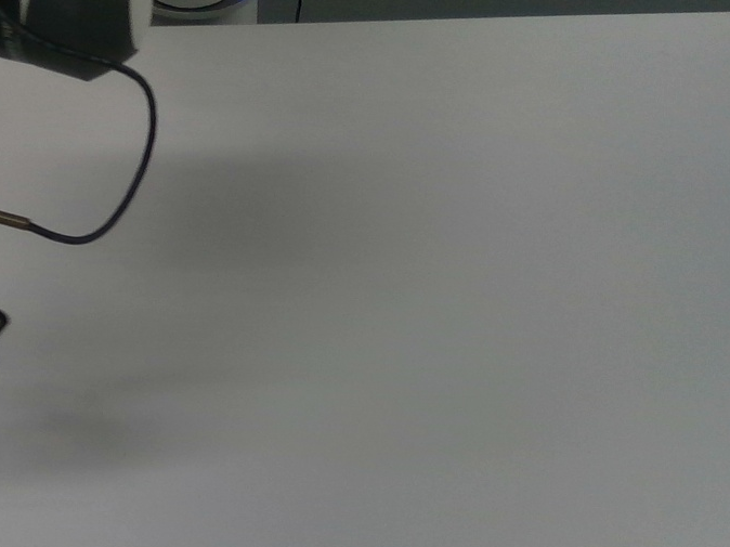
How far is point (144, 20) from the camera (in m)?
0.566
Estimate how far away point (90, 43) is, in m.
0.554
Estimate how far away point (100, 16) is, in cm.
54.2
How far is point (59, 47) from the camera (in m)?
0.556
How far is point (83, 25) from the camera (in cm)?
54.1
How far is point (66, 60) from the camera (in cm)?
57.2
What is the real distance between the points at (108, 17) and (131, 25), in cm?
1.8
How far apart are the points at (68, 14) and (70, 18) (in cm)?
0.3
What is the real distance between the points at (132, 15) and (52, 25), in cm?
4.6
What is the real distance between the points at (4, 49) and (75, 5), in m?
0.064
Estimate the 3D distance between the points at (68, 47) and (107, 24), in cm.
2.6
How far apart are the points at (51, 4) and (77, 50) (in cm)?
2.9
